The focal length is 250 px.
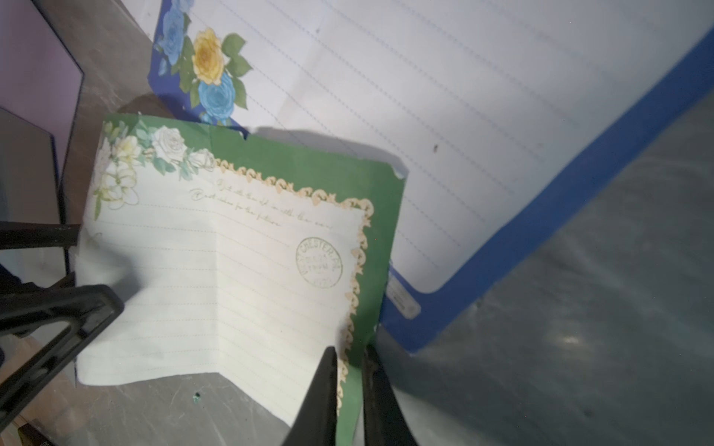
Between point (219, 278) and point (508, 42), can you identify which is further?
point (219, 278)

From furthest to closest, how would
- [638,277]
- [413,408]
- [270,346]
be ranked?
[270,346] → [413,408] → [638,277]

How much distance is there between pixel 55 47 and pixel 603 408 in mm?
305

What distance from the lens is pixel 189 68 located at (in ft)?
0.363

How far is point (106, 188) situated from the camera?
0.365 ft

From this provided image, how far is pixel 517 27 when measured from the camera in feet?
0.205

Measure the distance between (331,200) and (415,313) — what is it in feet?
0.155

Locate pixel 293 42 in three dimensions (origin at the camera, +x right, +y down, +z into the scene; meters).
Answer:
(-0.019, -0.057, 0.088)

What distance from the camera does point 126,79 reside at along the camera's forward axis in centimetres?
13.2

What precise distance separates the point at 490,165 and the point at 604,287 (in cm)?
4.1

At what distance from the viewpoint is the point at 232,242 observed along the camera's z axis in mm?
115

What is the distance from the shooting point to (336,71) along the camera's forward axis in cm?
8.3

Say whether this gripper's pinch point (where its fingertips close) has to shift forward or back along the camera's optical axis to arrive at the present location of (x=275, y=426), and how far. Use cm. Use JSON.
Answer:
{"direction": "forward", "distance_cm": 3.4}

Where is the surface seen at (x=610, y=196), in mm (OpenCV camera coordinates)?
(64, -5, 61)

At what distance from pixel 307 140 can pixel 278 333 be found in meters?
0.082

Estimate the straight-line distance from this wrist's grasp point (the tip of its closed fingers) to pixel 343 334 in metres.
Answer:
0.009

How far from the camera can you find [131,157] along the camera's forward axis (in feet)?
0.356

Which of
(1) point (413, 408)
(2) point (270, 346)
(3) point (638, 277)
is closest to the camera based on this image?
(3) point (638, 277)

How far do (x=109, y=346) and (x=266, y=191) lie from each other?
0.373ft

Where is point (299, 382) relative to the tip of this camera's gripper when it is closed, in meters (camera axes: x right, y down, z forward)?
(-0.024, 0.021, 0.021)

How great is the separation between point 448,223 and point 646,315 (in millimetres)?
50

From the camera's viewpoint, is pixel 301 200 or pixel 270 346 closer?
pixel 301 200

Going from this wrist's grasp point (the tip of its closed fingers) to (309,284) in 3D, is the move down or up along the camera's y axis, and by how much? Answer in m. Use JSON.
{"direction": "up", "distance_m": 0.025}

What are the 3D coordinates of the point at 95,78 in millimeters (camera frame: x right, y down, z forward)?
(-147, -75, 144)

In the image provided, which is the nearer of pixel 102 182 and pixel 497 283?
pixel 497 283

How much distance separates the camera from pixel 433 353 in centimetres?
8.7

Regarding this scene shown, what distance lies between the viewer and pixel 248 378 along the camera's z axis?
131 millimetres
